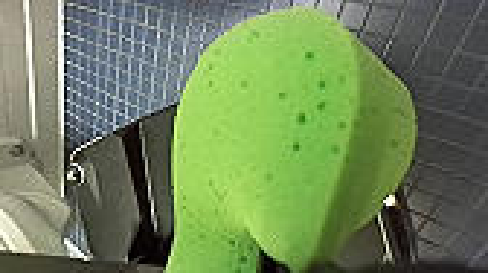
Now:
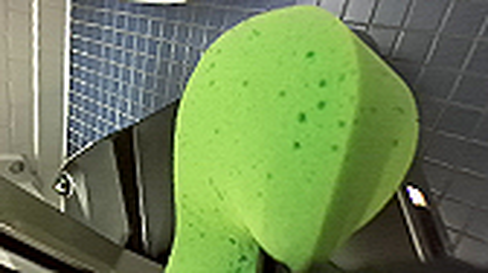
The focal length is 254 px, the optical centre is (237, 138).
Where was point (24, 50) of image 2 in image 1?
[17, 34]
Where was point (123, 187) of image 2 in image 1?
[134, 182]
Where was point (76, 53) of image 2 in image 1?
[70, 36]
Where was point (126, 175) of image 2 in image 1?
[136, 171]
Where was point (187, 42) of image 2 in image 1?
[187, 33]
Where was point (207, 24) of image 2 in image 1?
[207, 16]
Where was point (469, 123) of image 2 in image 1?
[441, 126]
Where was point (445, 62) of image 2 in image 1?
[427, 71]
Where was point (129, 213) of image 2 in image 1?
[140, 204]
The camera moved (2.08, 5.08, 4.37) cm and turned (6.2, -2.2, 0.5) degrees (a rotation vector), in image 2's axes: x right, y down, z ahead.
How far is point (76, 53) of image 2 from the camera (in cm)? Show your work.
Match in image 1: (70, 36)
Lens distortion: small
Without the rotation = (70, 36) rotated by (-6.2, 2.2, -0.5) degrees = (88, 70)
Parallax in y = 70 - 53 = 17 px
Pixels from centre = 70 - 138 = -68 px
Depth = (focal length * move down - pixels from centre * move ahead) / parallax = (254 * 5.08 - (-68) * 4.37) / 17 = (1290.32 - (-297.16)) / 17 = 1587.48 / 17 = 93.4 cm
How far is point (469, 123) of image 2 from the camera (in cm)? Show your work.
Match in image 1: (441, 126)
Lens distortion: small
Without the rotation = (441, 126) rotated by (-6.2, 2.2, -0.5) degrees = (458, 152)
Parallax in y = 152 - 123 = 29 px
Pixels from centre = 152 - 138 = 14 px
Depth = (focal length * move down - pixels from centre * move ahead) / parallax = (254 * 5.08 - 14 * 4.37) / 29 = (1290.32 - 61.18) / 29 = 1229.14 / 29 = 42.4 cm
